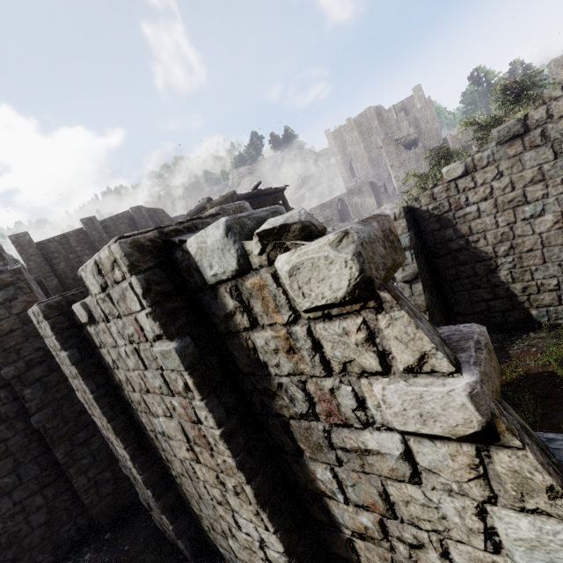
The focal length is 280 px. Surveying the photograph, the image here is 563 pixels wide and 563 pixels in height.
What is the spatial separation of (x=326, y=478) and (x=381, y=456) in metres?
0.83

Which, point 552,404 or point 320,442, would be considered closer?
point 320,442

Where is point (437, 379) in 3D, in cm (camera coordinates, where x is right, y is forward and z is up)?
(91, 165, -57)

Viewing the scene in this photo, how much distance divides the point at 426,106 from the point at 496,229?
60313 mm

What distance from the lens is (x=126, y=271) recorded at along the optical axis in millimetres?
2537

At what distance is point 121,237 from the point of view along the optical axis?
97.7 inches

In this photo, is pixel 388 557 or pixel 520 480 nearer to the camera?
pixel 520 480

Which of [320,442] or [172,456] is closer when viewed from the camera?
[320,442]

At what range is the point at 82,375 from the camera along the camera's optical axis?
18.0ft

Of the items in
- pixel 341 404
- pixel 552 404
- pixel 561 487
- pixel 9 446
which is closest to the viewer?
pixel 561 487

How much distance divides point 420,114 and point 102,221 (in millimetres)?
59915

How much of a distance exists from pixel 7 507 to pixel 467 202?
1543cm

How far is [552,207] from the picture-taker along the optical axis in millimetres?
7918

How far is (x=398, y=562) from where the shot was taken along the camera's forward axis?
101 inches

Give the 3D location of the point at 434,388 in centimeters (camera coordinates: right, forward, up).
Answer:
(88, 163, -62)

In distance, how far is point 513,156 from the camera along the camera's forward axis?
314 inches

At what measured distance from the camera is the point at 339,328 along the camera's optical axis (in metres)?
1.93

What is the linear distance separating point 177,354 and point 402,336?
1.91 metres

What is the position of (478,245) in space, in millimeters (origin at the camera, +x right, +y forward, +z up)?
(6484, 9242, 1170)

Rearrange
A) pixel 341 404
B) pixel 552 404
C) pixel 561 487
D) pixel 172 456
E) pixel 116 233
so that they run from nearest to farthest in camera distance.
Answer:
pixel 561 487, pixel 341 404, pixel 172 456, pixel 552 404, pixel 116 233

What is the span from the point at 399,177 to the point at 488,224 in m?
43.0

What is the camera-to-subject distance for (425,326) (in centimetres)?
169

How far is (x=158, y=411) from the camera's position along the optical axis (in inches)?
138
